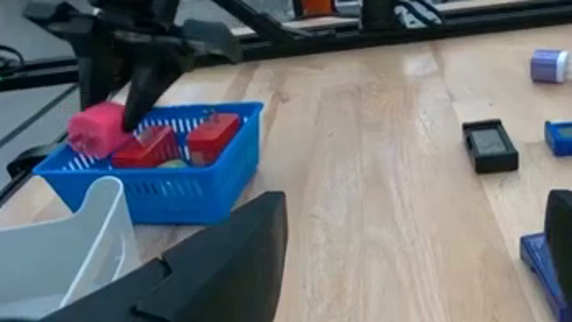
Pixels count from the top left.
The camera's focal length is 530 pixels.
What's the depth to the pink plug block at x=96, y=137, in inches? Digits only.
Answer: 16.2
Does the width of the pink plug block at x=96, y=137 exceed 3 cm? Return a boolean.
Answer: True
